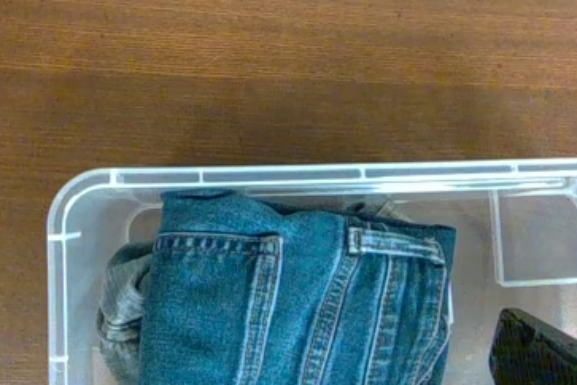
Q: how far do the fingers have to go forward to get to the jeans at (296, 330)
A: Approximately 13.6 centimeters.
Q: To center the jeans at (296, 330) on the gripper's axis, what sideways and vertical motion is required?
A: Right: 2.7 centimeters; down: 13.1 centimeters.
